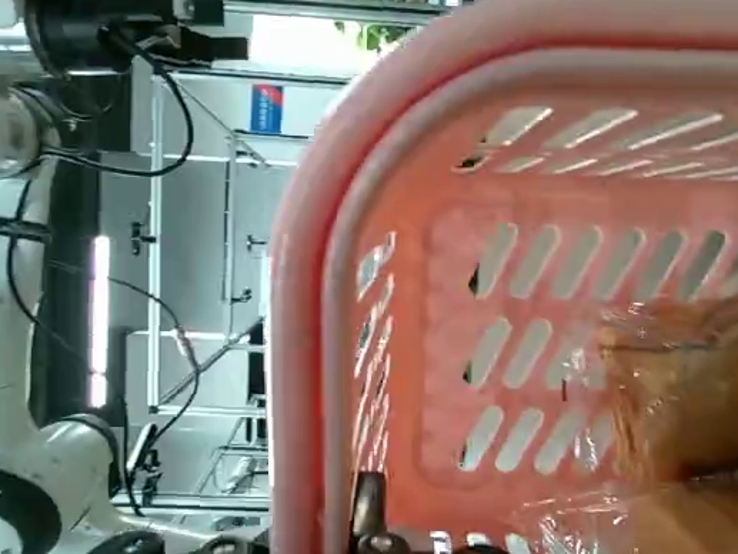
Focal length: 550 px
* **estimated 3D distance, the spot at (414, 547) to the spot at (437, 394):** 6.5 in
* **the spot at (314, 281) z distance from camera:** 3.8 in
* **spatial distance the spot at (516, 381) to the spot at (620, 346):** 2.1 in
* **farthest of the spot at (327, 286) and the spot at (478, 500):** The spot at (478, 500)
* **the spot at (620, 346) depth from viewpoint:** 10.2 in
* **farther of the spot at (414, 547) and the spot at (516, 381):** The spot at (516, 381)
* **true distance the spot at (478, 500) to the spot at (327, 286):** 8.6 in
